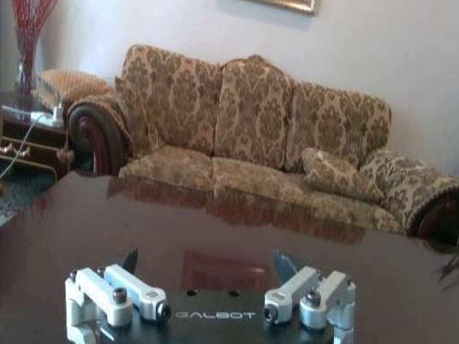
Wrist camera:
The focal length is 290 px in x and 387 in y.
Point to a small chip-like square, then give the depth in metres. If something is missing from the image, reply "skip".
skip
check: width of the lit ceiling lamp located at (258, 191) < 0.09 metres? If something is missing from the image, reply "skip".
skip
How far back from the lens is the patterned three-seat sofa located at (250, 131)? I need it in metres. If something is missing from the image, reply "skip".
2.15
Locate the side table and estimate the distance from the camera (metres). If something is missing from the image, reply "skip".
(46, 134), 1.70 metres
